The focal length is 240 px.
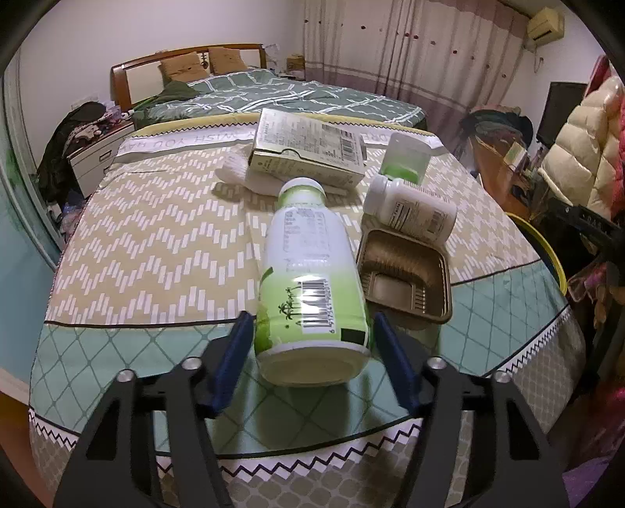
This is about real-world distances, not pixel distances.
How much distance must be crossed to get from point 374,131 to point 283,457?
0.485 metres

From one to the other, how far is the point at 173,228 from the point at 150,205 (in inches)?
2.22

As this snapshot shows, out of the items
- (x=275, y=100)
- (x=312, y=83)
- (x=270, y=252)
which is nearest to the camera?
(x=270, y=252)

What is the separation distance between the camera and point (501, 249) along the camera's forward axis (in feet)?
0.762

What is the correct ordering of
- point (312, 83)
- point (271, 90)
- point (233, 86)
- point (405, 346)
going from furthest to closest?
point (312, 83)
point (233, 86)
point (271, 90)
point (405, 346)

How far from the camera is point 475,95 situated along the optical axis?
5.927 ft

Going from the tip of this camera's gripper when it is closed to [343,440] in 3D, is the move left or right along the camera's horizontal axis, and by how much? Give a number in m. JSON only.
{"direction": "right", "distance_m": 0.019}

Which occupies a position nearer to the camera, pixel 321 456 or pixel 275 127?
pixel 321 456

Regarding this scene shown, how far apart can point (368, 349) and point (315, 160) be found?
7.29 inches

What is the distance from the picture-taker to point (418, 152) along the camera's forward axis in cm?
21.4

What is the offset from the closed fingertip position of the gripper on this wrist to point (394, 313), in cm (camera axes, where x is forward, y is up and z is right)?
(0.8, 0.0, 5.2)

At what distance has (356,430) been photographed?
106mm

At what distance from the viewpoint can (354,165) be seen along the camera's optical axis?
0.777 feet

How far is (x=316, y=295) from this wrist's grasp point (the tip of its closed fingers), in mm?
38

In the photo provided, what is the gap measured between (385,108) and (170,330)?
1794 mm

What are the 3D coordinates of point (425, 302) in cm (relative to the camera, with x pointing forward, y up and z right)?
(16.8, -3.4, 8.9)

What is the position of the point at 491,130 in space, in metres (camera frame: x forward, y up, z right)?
(1.457, 1.147, 1.640)

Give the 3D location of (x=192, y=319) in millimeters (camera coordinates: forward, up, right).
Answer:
(140, -40, -77)

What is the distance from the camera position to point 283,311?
94mm

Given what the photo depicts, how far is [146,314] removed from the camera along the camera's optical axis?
0.444ft

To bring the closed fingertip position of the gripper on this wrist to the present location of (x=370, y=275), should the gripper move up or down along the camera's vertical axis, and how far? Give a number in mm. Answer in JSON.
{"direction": "up", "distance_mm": 21}

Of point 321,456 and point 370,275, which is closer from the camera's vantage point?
point 321,456

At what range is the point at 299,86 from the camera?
5.444 feet

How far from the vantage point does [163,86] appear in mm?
1446

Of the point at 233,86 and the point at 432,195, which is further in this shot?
the point at 233,86

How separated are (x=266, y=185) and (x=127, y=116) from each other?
2.056 m

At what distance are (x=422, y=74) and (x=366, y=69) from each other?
73.3 cm
